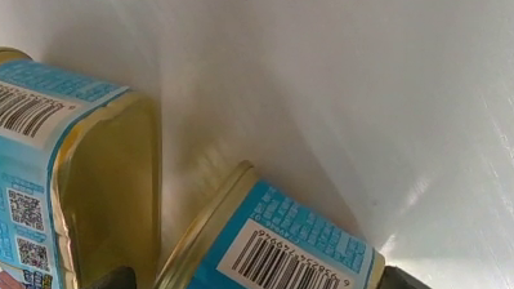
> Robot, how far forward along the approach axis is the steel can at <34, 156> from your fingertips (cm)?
~1.1cm
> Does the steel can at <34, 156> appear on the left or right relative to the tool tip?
Left
